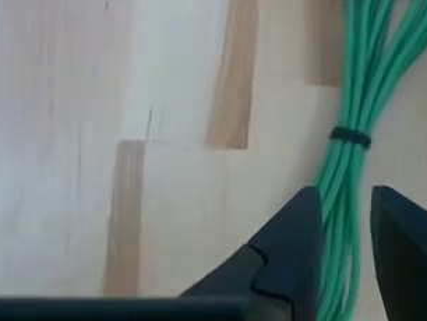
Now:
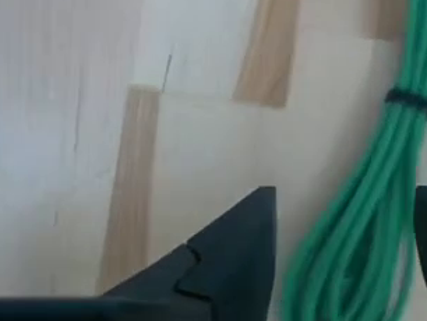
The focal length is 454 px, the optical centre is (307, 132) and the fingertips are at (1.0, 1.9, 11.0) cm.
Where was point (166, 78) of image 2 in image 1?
[149, 130]
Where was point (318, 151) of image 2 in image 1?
[276, 184]
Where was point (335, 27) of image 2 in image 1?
[285, 79]
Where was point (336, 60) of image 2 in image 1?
[287, 107]
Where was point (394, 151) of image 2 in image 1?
[337, 179]
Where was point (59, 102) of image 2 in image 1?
[63, 155]
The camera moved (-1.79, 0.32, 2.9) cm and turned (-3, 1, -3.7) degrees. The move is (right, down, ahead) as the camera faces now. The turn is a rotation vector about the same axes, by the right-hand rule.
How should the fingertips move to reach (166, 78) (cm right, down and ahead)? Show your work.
Same point in image 1: (149, 130)
Lens distortion: small
With the camera's turn undone = (149, 130) rotated by (3, -1, 3.7) degrees = (141, 96)
Shift in x = 141 - 166 = -25 px
Pixels from centre = 141 - 307 = -166 px
Depth = (focal length × move right - pixels from centre × move ahead) / shift = (454 × (-1.79) - (-166) × 2.9) / (-25) = (-812.66 - (-481.4)) / (-25) = -331.26 / (-25) = 13.3 cm
Right of the camera = (x - centre x) × depth / focal length = (166 - 307) × 13.3 / 454 = -4.1 cm
Down from the camera = (y - centre y) × depth / focal length = (78 - 132) × 13.3 / 454 = -1.6 cm
Offset = (right, down, depth) - fingertips = (-4.1, -1.6, 13.3) - (1.0, 1.9, 11.0) = (-5.1, -3.5, 2.3) cm
Would closing now pinch that exact spot? no
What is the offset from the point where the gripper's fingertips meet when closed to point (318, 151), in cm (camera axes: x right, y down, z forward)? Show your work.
Same point in image 1: (276, 184)
Lens distortion: small
With the camera's turn undone = (276, 184) rotated by (3, -1, 3.7) degrees = (266, 158)
Shift in x = 266 - 318 = -52 px
Pixels from centre = 266 - 307 = -41 px
Depth = (focal length × move right - pixels from centre × move ahead) / shift = (454 × (-1.79) - (-41) × 2.9) / (-52) = (-812.66 - (-118.9)) / (-52) = -693.76 / (-52) = 13.3 cm
Right of the camera = (x - centre x) × depth / focal length = (318 - 307) × 13.3 / 454 = 0.3 cm
Down from the camera = (y - centre y) × depth / focal length = (151 - 132) × 13.3 / 454 = 0.6 cm
Offset = (right, down, depth) - fingertips = (0.3, 0.6, 13.3) - (1.0, 1.9, 11.0) = (-0.7, -1.3, 2.3) cm
Would closing now pinch that exact spot? no
